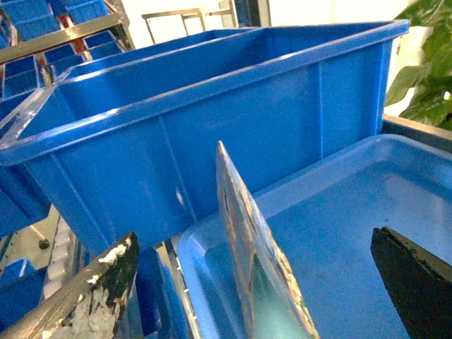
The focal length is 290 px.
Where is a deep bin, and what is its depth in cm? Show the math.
Position in the image: (289, 95)
Edges: (39, 182), (385, 87)
Apparent size = sqrt((385 - 39)^2 + (182 - 87)^2) = 359 px
Actual size: about 42.9 cm
Distance from the camera = focal length * actual size / apparent size = 290 * 42.9 / 359 = 34.7 cm
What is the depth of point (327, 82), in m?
0.346
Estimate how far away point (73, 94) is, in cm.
54.0
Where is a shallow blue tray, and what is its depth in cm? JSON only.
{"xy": [388, 180], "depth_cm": 36.2}
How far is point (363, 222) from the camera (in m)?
0.318
